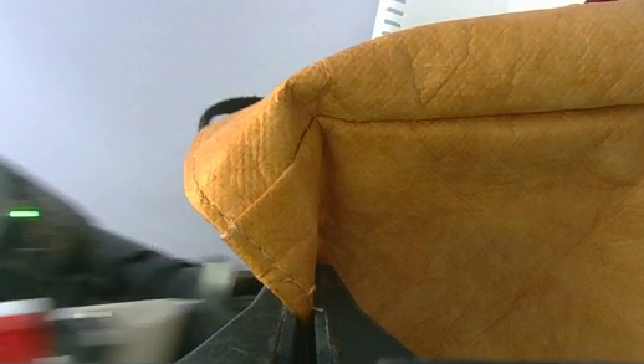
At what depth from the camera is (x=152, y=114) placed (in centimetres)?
71.0

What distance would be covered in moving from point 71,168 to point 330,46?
0.383 meters

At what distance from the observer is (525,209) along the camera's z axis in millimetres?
152

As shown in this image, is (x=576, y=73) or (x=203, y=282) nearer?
(x=576, y=73)

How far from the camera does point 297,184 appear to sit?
0.367ft

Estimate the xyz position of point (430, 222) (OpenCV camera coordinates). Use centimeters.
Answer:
(3.0, 1.1, 14.9)

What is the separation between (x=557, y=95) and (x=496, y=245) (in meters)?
0.045

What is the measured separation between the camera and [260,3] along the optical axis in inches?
27.50

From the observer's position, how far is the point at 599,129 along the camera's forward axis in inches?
5.63

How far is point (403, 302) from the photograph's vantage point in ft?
0.501

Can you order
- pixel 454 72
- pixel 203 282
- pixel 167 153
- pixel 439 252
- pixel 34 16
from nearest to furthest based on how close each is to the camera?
pixel 454 72 → pixel 439 252 → pixel 203 282 → pixel 34 16 → pixel 167 153

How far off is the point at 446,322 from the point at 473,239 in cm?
2.6

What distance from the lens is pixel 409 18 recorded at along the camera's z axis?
538mm

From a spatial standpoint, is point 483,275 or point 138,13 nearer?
point 483,275

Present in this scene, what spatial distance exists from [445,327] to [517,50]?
0.079m

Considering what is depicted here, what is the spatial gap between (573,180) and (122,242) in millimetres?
203

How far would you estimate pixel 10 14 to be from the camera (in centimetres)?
60.8

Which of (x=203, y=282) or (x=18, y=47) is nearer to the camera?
(x=203, y=282)

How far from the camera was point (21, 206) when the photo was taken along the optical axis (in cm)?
20.0

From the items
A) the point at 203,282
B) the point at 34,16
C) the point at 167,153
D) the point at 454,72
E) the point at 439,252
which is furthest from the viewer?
the point at 167,153

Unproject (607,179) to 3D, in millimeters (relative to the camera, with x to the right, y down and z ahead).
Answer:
(80, -1, 152)

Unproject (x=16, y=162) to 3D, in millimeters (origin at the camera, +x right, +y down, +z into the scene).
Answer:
(-385, -25, 674)

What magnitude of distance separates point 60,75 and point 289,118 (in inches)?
24.83
